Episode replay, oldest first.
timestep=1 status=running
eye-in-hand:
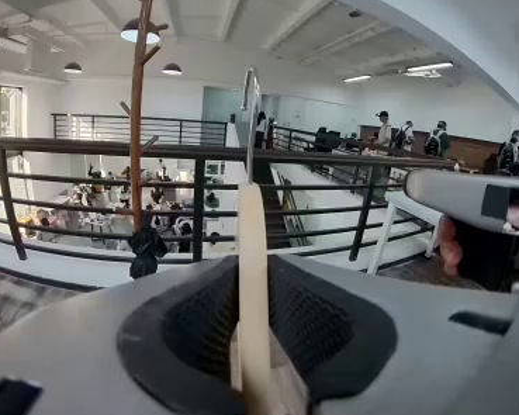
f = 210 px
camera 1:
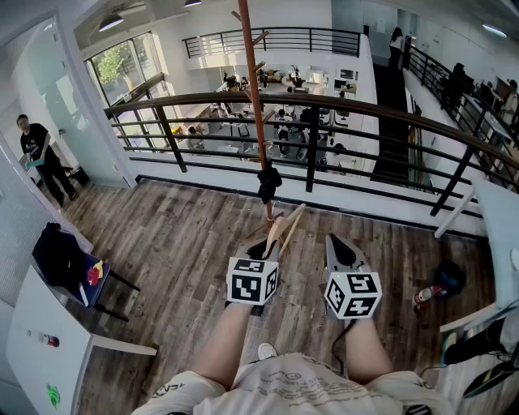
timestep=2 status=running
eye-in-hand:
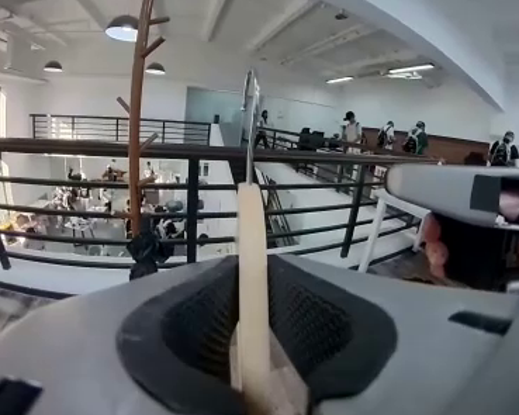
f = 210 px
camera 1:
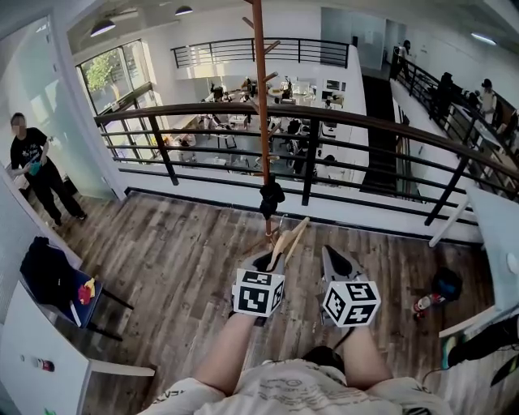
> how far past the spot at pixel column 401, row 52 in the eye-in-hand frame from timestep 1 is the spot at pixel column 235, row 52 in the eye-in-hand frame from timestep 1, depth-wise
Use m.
Along the viewing axis, the spot at pixel column 235, row 52 in the eye-in-hand frame from timestep 1 lies beyond the spot at pixel column 401, row 52 in the eye-in-hand frame from timestep 1 by 1.47 m.
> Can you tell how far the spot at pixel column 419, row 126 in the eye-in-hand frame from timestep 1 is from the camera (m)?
The spot at pixel column 419, row 126 in the eye-in-hand frame from timestep 1 sits 5.30 m from the camera.
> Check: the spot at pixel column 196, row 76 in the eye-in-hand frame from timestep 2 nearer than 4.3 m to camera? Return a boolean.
false
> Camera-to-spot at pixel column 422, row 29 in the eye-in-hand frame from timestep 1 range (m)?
The spot at pixel column 422, row 29 in the eye-in-hand frame from timestep 1 sits 1.20 m from the camera.
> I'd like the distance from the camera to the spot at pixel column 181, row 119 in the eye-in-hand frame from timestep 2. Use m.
Looking through the camera, the spot at pixel column 181, row 119 in the eye-in-hand frame from timestep 2 is about 6.17 m away.
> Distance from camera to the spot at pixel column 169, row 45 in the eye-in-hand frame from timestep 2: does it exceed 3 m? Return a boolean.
true
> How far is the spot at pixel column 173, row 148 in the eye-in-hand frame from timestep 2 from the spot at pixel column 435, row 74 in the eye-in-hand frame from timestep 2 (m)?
A string stretched from the spot at pixel column 173, row 148 in the eye-in-hand frame from timestep 2 to the spot at pixel column 435, row 74 in the eye-in-hand frame from timestep 2 would measure 7.07 m.
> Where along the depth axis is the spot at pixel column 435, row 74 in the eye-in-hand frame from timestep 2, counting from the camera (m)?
The distance from the camera to the spot at pixel column 435, row 74 in the eye-in-hand frame from timestep 2 is 4.23 m.
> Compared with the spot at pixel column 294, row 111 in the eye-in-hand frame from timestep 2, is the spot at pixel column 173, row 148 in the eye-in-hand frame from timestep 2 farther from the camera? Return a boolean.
false
